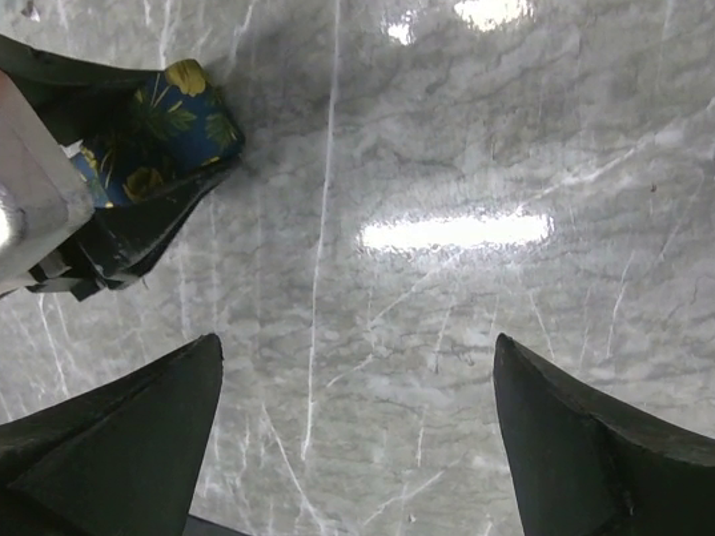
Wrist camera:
In the real scene, the surface at column 670, row 273 and the surface at column 334, row 260 are separated by 6.0 inches, point to point.
In the real scene, the surface at column 469, row 32 and the surface at column 690, row 355 are separated by 6.0 inches, point to point.
In the real scene, the surface at column 460, row 321 and the surface at column 76, row 285 are separated by 6.9 inches, point to point.
Relative to the camera, the surface at column 469, row 32 sits at a depth of 7.8 inches.
Along the camera's viewing axis, the surface at column 460, row 321 is 9.8 inches out.
Of the surface at column 334, row 260 and the surface at column 670, row 273, the shallower in depth is the surface at column 670, row 273.
The camera sees the surface at column 76, row 285 at a depth of 9.1 inches.
The surface at column 594, row 228 is at a depth of 7.9 inches.
